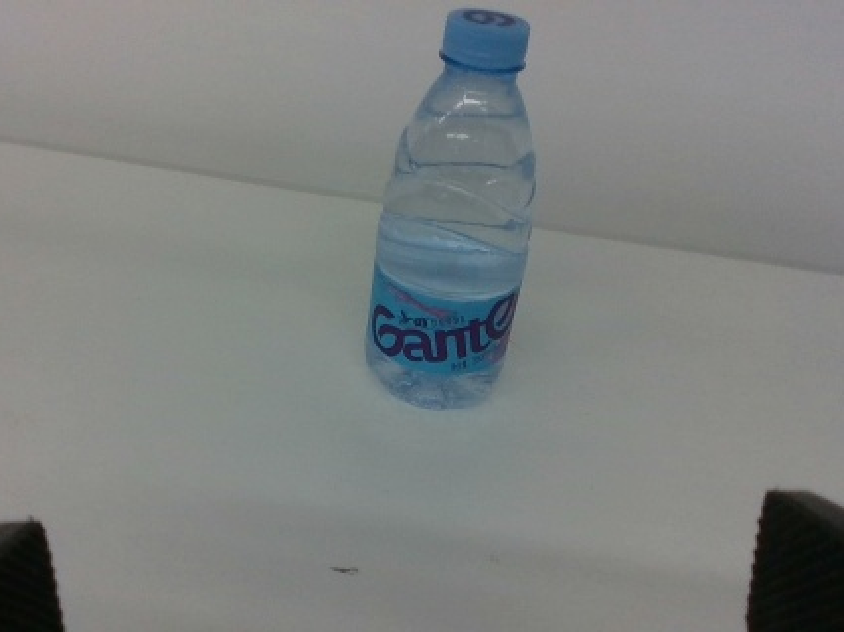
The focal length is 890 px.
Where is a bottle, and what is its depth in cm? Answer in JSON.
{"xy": [455, 224], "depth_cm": 34.2}
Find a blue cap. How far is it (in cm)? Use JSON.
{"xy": [485, 32], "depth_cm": 30.3}
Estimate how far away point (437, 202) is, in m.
0.340
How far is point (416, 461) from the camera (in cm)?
37.0
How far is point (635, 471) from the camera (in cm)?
38.0
